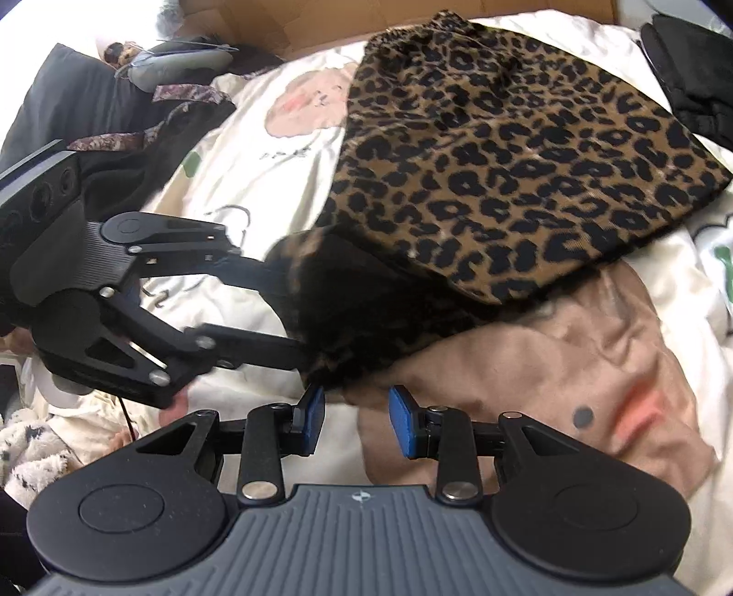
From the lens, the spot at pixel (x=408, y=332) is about 0.19 metres away.
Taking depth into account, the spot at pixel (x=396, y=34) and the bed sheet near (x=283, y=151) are 0.21 metres apart.
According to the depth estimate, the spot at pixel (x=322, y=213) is 0.25 metres from the camera.
